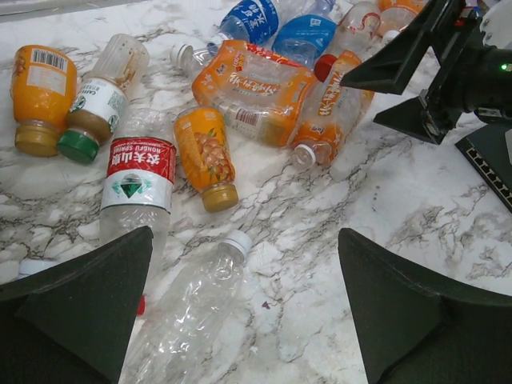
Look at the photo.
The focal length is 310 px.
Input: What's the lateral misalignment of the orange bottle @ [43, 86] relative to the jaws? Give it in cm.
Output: Just about 22.8 centimetres left.
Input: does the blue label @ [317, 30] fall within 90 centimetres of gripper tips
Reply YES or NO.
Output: YES
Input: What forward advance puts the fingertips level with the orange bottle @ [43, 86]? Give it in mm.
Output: Looks like 228 millimetres.
